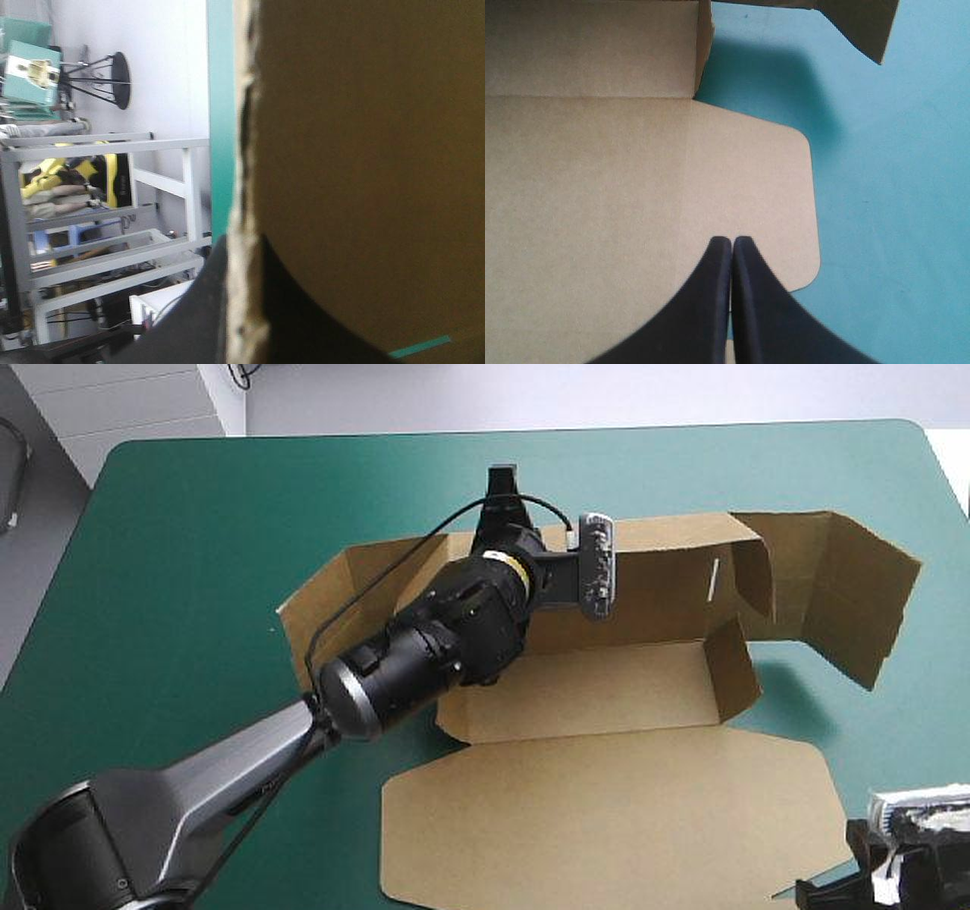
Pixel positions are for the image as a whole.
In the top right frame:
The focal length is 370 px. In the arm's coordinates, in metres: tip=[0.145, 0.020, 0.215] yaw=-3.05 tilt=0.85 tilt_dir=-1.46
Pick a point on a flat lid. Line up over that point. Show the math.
Flat lid: pixel (599, 190)
Spot straight below the gripper: (731, 313)
Error right in the image ≈ -0.099 m
Error up in the image ≈ 0.084 m
Image right, in the arm's axes = (cos(yaw), sin(yaw)) = (cos(-3.05), sin(-3.05)) = (-0.996, -0.091)
Image up, in the arm's axes = (-sin(yaw), cos(yaw)) = (0.091, -0.996)
Move = error right · image right + error up · image up = -0.099 · (-0.996, -0.091) + 0.084 · (0.091, -0.996) = (0.106, -0.075) m
New position = tip + move = (0.145, 0.020) + (0.106, -0.075) = (0.251, -0.055) m
Distance to move = √(0.106² + (-0.075)²) = 0.130 m
Lined up already (within 0.02 m)? 0.130 ≥ 0.02, so no
